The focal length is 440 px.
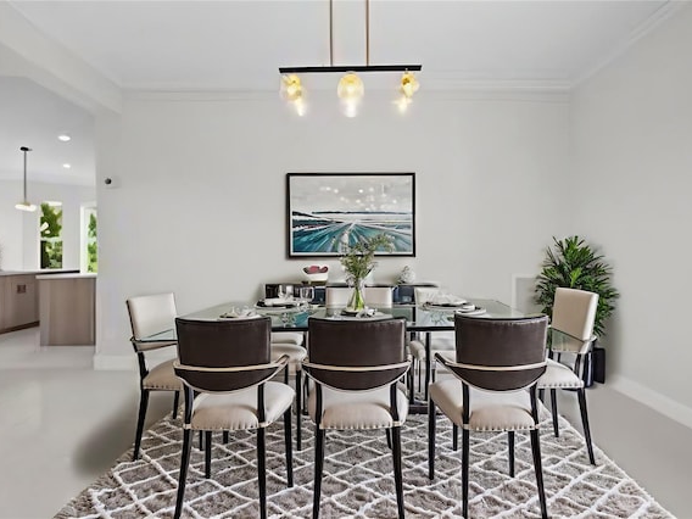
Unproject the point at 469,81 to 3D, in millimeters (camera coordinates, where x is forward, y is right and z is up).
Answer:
(4395, 1239, 1786)

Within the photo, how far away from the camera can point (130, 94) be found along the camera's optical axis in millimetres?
4633

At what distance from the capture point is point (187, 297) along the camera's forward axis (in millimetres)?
4648

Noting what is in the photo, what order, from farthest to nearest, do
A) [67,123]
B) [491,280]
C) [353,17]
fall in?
[67,123] → [491,280] → [353,17]

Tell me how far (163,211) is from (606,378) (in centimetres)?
458

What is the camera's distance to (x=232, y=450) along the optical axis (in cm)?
263

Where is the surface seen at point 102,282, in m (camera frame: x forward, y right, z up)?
(4.70, -2.55, -0.24)

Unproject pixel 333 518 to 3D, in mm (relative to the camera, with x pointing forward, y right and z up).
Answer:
(1950, -55, -1141)

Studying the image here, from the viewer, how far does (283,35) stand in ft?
11.7

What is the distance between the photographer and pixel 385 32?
348 centimetres

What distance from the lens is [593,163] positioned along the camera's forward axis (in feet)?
13.6

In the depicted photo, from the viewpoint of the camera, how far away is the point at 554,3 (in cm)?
305

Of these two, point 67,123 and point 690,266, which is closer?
point 690,266

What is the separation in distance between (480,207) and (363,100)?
5.44 ft

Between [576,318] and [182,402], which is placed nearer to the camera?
[576,318]

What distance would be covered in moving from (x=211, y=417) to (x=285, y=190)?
2985 mm

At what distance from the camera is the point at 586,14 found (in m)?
3.20

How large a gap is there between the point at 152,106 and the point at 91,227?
582cm

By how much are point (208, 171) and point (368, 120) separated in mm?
1751

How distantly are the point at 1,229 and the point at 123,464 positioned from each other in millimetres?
8246

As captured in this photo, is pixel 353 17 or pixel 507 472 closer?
pixel 507 472

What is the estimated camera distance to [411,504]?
6.70ft

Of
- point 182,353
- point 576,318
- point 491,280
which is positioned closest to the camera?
point 182,353
